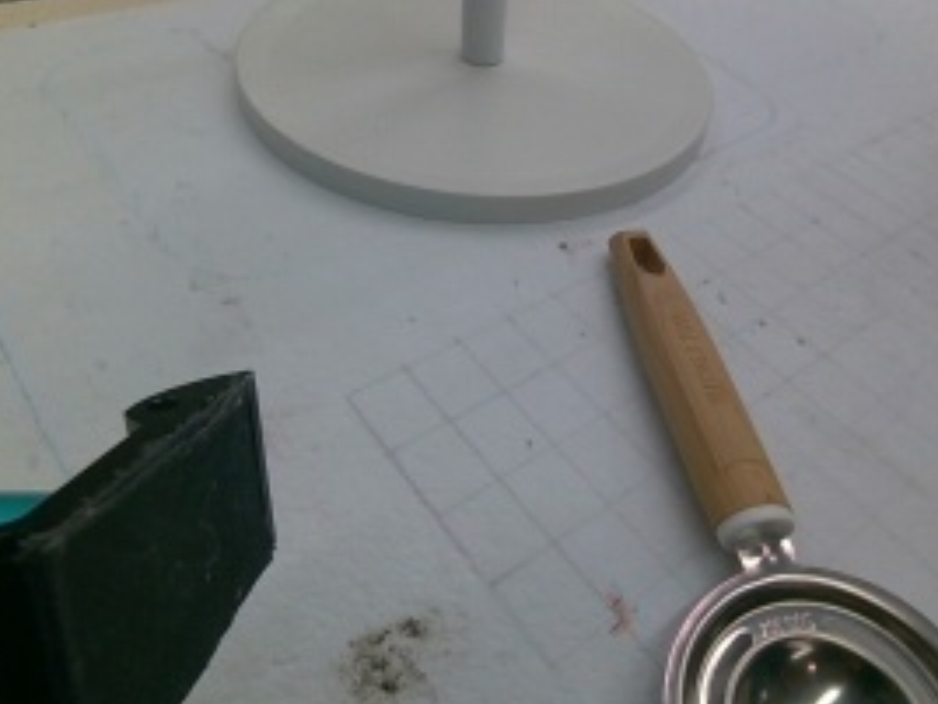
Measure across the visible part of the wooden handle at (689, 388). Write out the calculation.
Real size: about 2.1 cm
Opposite edges: (659, 402), (726, 372)
Size in pixels = sqrt((726 - 659)^2 + (402 - 372)^2) = 73 px
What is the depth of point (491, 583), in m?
0.187
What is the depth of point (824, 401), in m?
0.241
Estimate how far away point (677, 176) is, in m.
0.312
